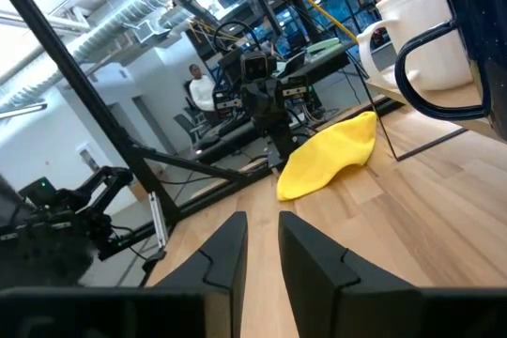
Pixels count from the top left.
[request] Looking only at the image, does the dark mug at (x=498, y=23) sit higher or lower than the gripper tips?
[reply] higher
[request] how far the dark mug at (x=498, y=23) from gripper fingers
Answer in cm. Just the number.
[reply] 14
